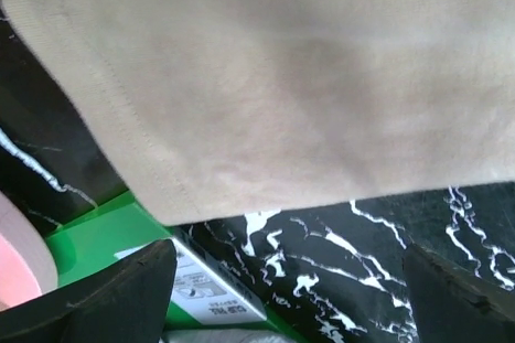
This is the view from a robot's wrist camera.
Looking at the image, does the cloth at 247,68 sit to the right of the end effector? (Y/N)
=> N
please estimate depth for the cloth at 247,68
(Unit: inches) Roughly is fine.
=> 5 inches
